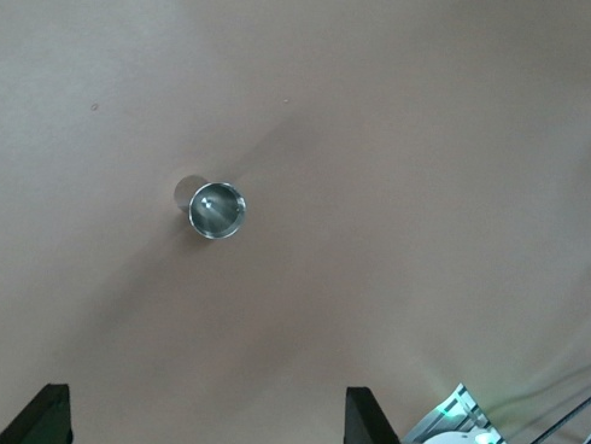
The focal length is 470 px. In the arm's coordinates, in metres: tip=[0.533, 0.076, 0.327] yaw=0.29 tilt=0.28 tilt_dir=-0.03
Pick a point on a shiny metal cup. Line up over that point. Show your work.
Shiny metal cup: pixel (215, 206)
Spot straight below the gripper: (142, 224)
Error right in the image ≈ 0.056 m
Error up in the image ≈ 0.029 m
Image right, in the arm's axes = (cos(yaw), sin(yaw)) = (cos(0.29), sin(0.29)) = (0.958, 0.286)
Image up, in the arm's axes = (-sin(yaw), cos(yaw)) = (-0.286, 0.958)
Move = error right × image right + error up × image up = 0.056 × (0.958, 0.286) + 0.029 × (-0.286, 0.958) = (0.045, 0.044) m
New position = tip + move = (0.533, 0.076) + (0.045, 0.044) = (0.578, 0.120) m
Distance to move = √(0.045² + 0.044²) = 0.063 m
Lined up before the move (within 0.02 m)? 0.063 ≥ 0.02, so no
